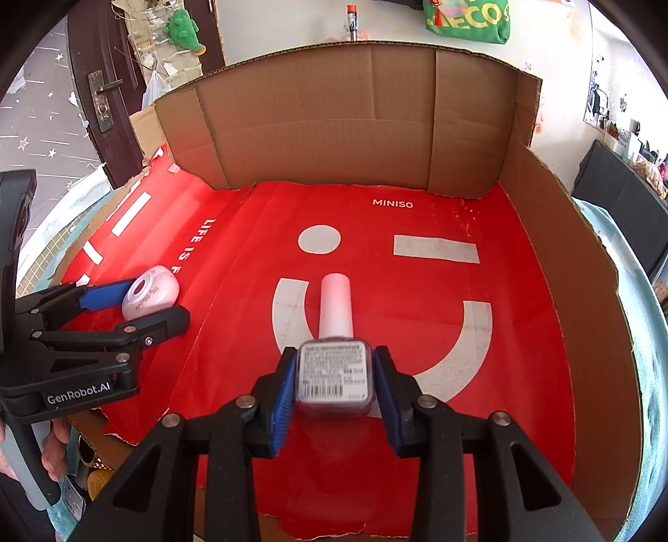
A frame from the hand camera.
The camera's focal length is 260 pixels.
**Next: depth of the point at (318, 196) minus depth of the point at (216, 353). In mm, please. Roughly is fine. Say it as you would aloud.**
eighty-nine millimetres

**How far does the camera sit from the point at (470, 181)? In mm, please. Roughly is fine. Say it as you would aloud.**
one hundred ninety-three millimetres

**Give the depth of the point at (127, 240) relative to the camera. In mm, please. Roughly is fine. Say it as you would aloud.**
one hundred eighty-five millimetres

